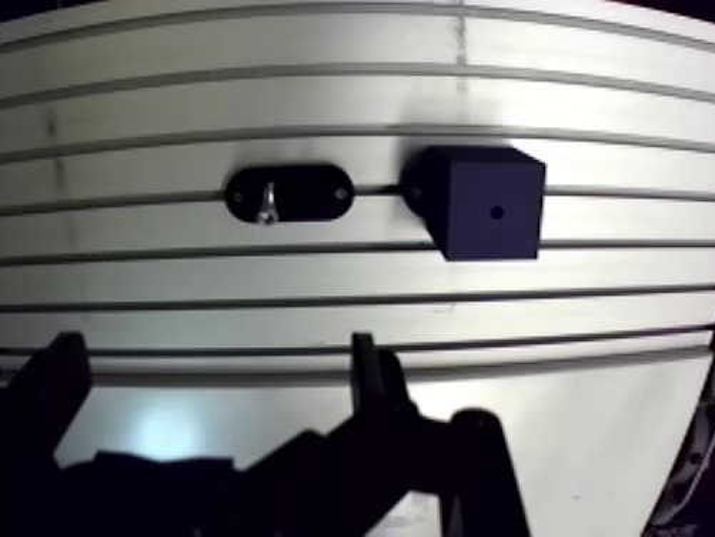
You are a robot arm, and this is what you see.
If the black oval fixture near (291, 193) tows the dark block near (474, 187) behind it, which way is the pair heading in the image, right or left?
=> Left.
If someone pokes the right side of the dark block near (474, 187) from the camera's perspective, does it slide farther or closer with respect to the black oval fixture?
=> Closer.
